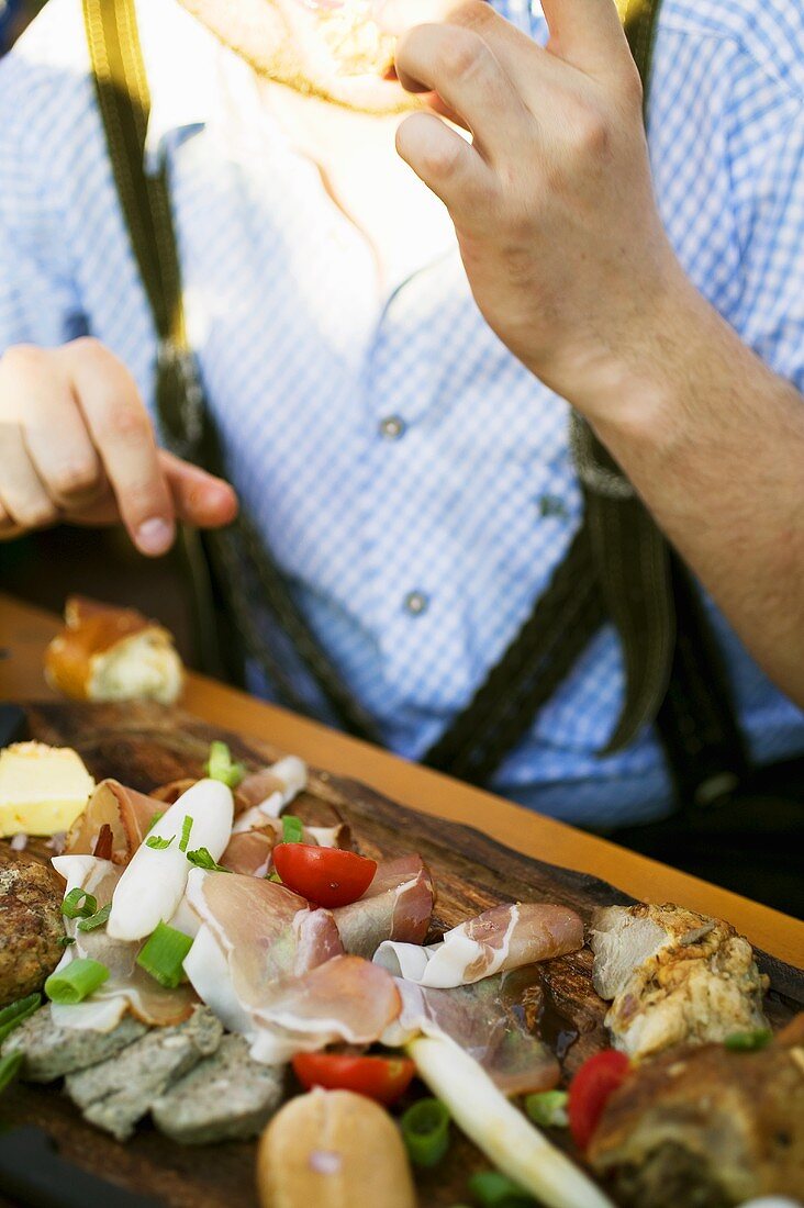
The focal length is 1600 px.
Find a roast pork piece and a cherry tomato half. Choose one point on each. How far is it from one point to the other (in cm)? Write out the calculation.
Roast pork piece: at (672, 977), depth ~ 46.0 cm
Cherry tomato half: at (356, 1074), depth ~ 43.1 cm
Difference across the image ~ 9.2 cm
Depth difference = 46.0 - 43.1 = 2.9 cm
Straight-line distance = sqrt(difference across the image**2 + depth difference**2) = sqrt(9.2**2 + 2.9**2) = 9.6 cm
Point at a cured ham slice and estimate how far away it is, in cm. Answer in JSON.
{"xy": [488, 944], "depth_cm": 47.7}
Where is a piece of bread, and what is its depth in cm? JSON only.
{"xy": [112, 655], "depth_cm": 69.4}
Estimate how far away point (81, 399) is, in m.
0.624
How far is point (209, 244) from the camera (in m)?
0.733
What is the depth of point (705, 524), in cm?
58.2
